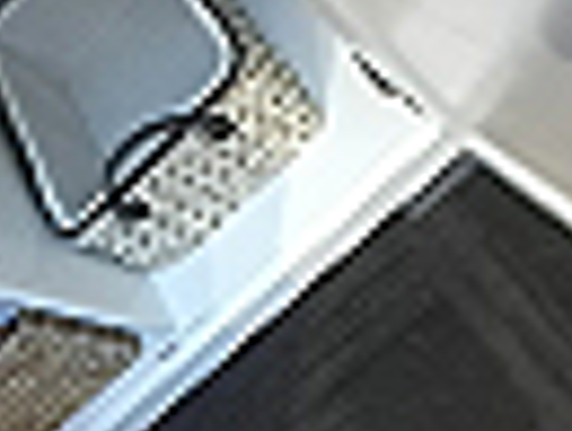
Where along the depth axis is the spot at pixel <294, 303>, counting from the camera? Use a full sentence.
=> The scene depth at the spot at pixel <294, 303> is 95.2 centimeters.
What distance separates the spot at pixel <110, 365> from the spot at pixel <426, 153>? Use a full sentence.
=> The direct distance between the spot at pixel <110, 365> and the spot at pixel <426, 153> works out to 44.5 centimeters.
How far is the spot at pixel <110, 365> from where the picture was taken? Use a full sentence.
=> The range from the camera to the spot at pixel <110, 365> is 91.2 centimeters.
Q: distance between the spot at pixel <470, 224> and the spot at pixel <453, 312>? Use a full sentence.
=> Taking depth into account, the spot at pixel <470, 224> and the spot at pixel <453, 312> are 10.0 centimeters apart.
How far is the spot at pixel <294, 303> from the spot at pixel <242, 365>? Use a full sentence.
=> Taking depth into account, the spot at pixel <294, 303> and the spot at pixel <242, 365> are 10.5 centimeters apart.
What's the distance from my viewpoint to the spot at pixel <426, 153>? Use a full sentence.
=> The spot at pixel <426, 153> appears at a camera distance of 85.9 centimeters.
